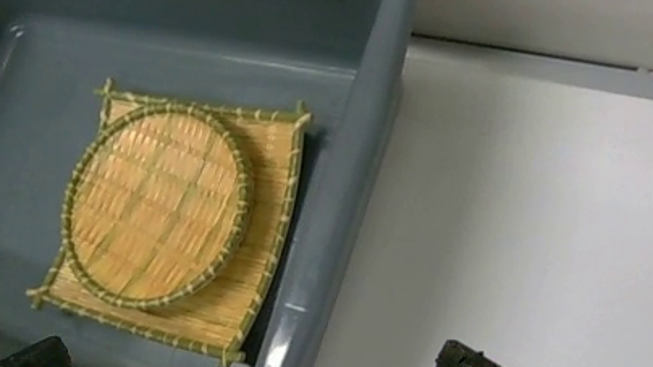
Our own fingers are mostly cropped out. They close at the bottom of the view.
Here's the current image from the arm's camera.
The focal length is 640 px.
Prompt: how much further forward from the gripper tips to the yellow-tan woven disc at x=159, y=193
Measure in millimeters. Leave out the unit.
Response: 316

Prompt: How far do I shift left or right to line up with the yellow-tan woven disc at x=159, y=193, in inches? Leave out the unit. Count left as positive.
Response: +3.8

